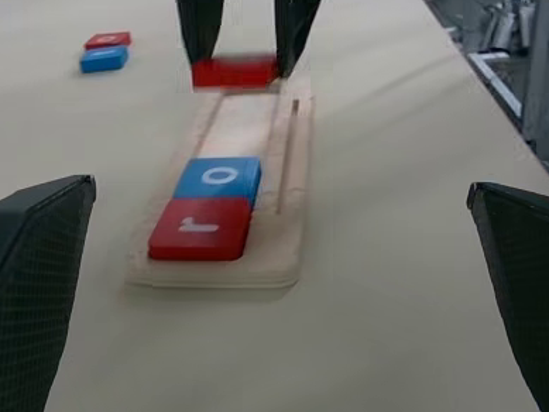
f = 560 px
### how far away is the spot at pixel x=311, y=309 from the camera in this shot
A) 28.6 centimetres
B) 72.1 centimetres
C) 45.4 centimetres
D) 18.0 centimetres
D

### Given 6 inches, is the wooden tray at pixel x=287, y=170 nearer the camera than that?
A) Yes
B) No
B

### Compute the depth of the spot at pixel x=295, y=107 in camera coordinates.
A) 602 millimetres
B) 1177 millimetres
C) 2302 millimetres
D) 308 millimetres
D

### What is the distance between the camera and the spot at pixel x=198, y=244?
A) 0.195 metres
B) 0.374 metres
A

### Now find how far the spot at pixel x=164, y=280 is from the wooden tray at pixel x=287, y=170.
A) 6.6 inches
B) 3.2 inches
B

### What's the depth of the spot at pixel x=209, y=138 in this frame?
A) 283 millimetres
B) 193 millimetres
A

